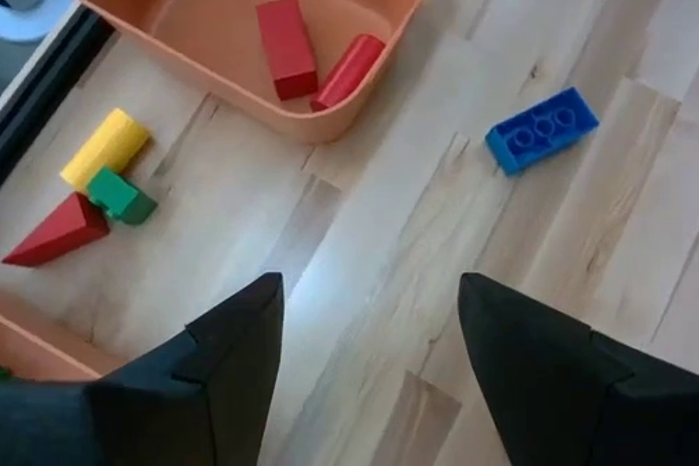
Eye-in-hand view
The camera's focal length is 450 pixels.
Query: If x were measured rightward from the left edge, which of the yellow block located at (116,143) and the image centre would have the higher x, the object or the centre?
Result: the centre
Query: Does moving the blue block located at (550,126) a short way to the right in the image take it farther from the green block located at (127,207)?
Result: yes
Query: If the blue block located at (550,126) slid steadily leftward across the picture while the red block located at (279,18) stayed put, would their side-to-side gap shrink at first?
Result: yes
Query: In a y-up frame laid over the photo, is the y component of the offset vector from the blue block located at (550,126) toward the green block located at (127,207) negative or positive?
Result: negative
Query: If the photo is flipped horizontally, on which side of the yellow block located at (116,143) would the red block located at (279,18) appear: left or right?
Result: left
